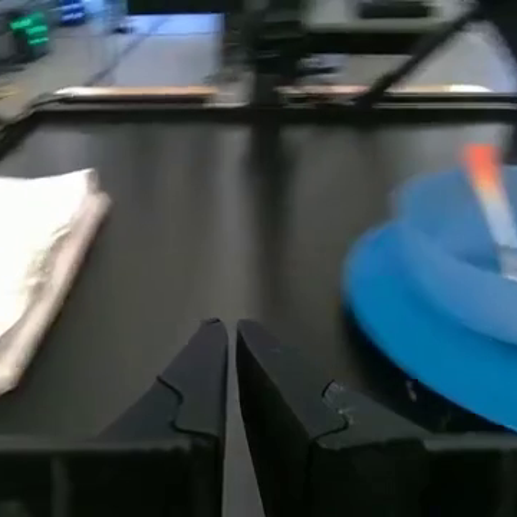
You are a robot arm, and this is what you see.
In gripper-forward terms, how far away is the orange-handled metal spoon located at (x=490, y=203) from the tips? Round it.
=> The orange-handled metal spoon located at (x=490, y=203) is 26 cm ahead.
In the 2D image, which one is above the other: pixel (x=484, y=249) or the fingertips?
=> Pixel (x=484, y=249) appears above the fingertips in the 2D image.
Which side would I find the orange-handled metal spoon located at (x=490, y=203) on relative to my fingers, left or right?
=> For the orange-handled metal spoon located at (x=490, y=203), it's right.
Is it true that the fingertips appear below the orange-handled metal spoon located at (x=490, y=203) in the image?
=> Yes.
